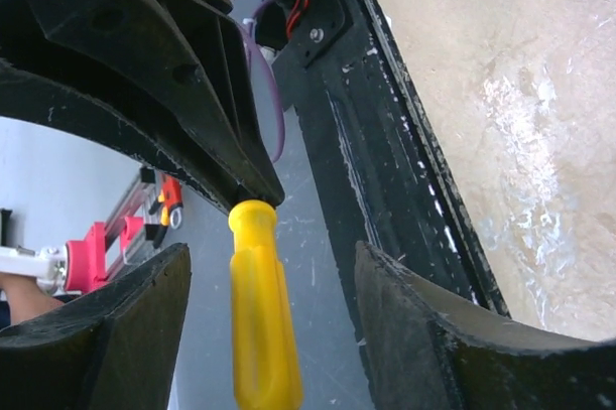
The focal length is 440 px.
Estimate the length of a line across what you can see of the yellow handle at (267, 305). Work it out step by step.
Physical span ~ 1.7 cm
Edges: (232, 307), (288, 304)
Span in the image = sqrt((288 - 232)**2 + (307 - 304)**2) = 56 px
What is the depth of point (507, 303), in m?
0.25
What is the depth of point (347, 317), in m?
0.36
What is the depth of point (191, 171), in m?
0.16
